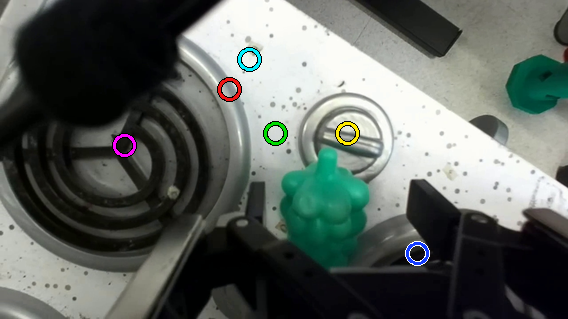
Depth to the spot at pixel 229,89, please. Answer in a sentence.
Along the camera's viewing axis, the spot at pixel 229,89 is 17 cm out.
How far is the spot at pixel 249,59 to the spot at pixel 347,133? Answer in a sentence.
The straight-line distance between the spot at pixel 249,59 and the spot at pixel 347,133 is 7 cm.
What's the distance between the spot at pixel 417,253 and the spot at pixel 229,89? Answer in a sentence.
A straight line from the spot at pixel 417,253 to the spot at pixel 229,89 would be 13 cm long.
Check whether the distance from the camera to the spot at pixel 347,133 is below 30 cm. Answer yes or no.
Yes
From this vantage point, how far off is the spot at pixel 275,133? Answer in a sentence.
The depth of the spot at pixel 275,133 is 18 cm.
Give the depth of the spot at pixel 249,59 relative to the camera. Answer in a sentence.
From the viewpoint of this photo, the spot at pixel 249,59 is 18 cm away.
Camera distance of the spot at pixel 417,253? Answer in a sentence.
From the look of it, the spot at pixel 417,253 is 17 cm from the camera.
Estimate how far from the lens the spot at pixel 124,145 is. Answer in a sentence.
The camera is separated from the spot at pixel 124,145 by 17 cm.
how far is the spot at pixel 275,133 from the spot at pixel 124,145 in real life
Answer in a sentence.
The distance separating the spot at pixel 124,145 and the spot at pixel 275,133 is roughly 8 cm.
